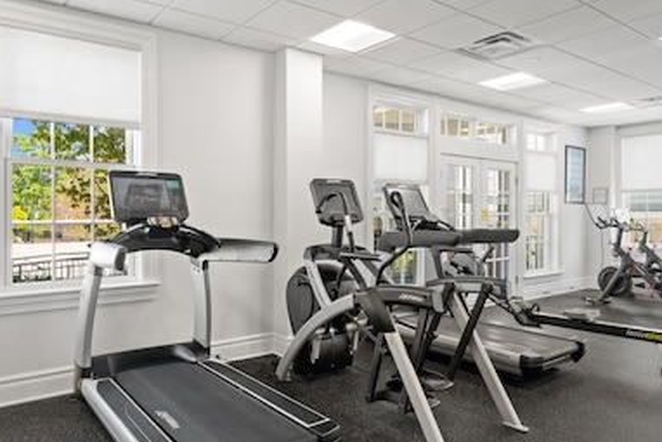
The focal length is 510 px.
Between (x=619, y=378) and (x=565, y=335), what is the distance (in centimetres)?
101

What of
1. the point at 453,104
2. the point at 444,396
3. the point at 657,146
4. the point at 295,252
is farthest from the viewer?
the point at 657,146

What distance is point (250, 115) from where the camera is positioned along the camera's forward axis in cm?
469

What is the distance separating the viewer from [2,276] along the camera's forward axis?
3565 millimetres

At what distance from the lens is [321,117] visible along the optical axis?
4.99 m

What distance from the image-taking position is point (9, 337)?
3.50 meters

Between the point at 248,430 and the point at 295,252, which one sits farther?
the point at 295,252

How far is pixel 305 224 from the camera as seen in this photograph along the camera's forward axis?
481cm

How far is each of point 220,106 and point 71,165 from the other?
1330 mm

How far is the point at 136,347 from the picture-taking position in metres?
4.05

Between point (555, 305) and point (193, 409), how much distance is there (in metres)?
5.74

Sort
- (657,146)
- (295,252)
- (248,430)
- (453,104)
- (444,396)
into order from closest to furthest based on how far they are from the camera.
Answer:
(248,430) → (444,396) → (295,252) → (453,104) → (657,146)

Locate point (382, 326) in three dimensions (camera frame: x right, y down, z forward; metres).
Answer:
(0.29, 0.60, 2.96)

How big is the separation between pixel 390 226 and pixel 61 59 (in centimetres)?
372

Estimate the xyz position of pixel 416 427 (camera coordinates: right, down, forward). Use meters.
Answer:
(0.52, 1.26, 3.17)

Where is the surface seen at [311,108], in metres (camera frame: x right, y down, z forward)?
(-0.19, -1.06, 4.81)

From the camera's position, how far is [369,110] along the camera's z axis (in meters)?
5.63

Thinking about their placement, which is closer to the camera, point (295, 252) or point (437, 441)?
point (437, 441)

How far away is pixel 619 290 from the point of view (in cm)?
743

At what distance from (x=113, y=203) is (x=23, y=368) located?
1418 mm

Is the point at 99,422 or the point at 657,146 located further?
the point at 657,146

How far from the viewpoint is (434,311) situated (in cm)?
304

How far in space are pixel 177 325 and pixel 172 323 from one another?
0.05m
